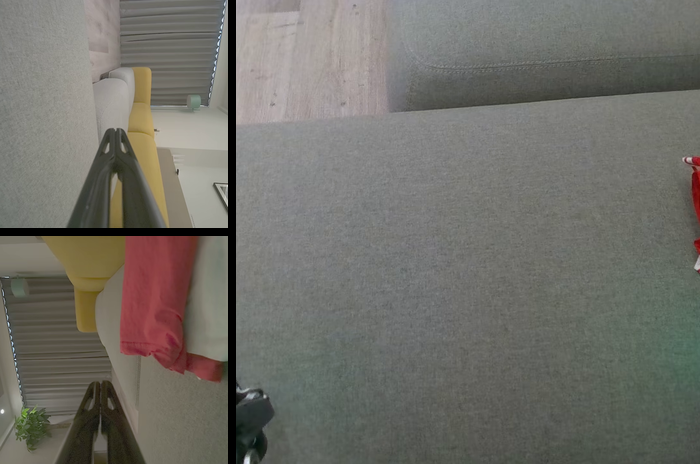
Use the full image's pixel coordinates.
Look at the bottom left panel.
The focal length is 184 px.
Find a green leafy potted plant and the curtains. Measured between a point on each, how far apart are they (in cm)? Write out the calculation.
Green leafy potted plant: pixel (32, 426), depth ≈ 338.1 cm
Curtains: pixel (53, 346), depth ≈ 375.6 cm
Offset in the image plane ≈ 155.5 cm
Depth offset = 375.6 - 338.1 = 37.5 cm
Straight-line distance = √(offset in the image plane² + depth offset²) = √(155.5² + 37.5²) = 160.0 cm
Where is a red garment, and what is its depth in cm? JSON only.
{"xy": [154, 297], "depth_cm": 16.3}
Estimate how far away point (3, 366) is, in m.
3.82
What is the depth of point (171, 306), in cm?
14.5
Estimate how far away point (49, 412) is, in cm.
427.8
